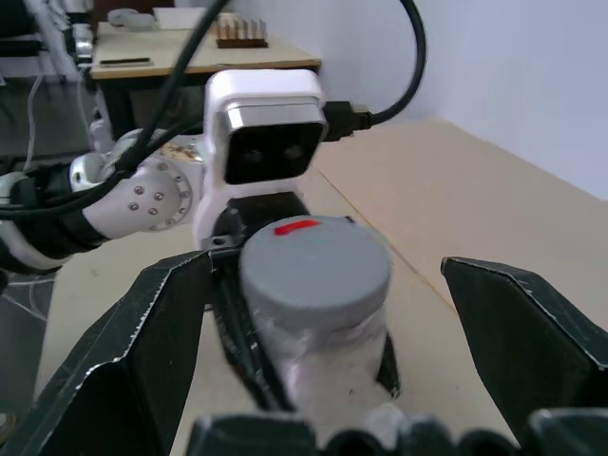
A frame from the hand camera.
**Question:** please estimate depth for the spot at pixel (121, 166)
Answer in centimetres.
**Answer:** It's roughly 18.3 cm from the lens.

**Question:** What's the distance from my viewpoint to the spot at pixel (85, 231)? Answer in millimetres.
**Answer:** 246 mm.

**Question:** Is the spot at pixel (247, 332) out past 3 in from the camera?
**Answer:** yes

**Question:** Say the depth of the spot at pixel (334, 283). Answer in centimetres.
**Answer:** The camera is 10.2 cm from the spot at pixel (334, 283).

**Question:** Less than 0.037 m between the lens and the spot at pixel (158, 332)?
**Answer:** no

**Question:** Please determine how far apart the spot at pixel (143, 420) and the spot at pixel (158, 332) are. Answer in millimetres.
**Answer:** It's about 14 mm.

